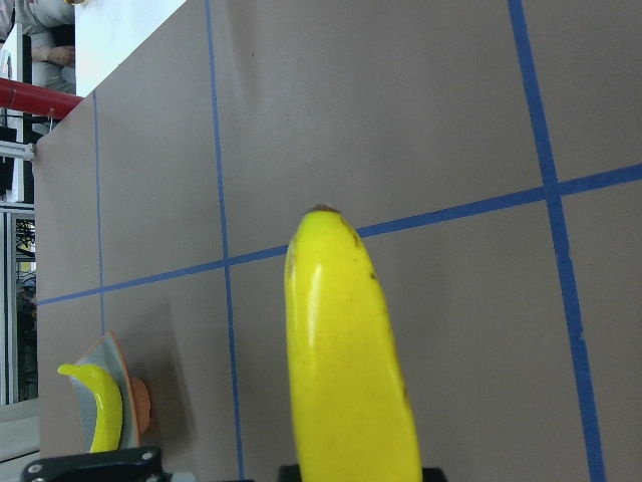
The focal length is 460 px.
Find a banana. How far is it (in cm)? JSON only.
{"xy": [355, 434], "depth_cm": 13.7}
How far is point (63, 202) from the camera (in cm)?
102.6
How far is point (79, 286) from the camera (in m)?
0.946
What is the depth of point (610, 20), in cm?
30.9
